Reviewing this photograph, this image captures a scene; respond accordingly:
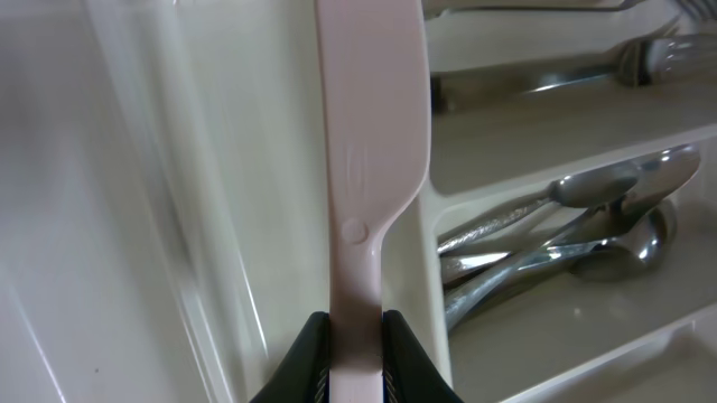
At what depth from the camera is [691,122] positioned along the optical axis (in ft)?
0.578

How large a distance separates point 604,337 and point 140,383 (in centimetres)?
22.6

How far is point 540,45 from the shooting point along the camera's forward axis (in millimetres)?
183

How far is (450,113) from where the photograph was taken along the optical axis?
0.175 m

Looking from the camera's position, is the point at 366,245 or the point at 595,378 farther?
the point at 595,378

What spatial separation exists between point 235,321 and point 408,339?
11.5 centimetres

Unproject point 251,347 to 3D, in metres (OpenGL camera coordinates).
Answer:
(-0.051, -0.068, -0.170)

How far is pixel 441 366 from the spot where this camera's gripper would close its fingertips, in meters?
0.073

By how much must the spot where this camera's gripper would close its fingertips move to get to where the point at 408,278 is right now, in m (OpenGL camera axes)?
(0.020, 0.003, -0.051)

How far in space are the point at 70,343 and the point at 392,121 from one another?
0.524 ft

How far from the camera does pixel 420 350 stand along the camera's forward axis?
0.233 feet

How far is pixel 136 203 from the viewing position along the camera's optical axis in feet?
0.471

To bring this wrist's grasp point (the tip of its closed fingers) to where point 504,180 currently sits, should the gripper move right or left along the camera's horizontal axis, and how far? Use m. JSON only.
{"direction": "right", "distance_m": 0.056}

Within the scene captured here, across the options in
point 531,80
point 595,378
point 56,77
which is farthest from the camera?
point 595,378

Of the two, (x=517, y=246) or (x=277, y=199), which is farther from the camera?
(x=517, y=246)

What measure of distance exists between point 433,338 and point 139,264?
0.124 metres

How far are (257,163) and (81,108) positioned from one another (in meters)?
0.065

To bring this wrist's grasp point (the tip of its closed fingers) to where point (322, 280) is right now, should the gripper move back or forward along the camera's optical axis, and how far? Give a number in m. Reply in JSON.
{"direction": "forward", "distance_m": 0.079}

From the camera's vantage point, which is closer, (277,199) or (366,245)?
(366,245)

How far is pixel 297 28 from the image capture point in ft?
0.493

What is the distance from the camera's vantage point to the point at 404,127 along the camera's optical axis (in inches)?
3.20

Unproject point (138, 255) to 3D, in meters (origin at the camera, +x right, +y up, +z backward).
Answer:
(-0.091, -0.022, -0.148)

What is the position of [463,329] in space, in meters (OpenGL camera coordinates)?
(0.056, -0.069, -0.197)

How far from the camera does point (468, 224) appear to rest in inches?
7.51

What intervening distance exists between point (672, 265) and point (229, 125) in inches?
10.98

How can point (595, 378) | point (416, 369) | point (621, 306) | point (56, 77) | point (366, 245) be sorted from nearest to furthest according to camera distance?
point (416, 369)
point (366, 245)
point (56, 77)
point (621, 306)
point (595, 378)

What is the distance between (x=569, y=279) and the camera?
0.223m
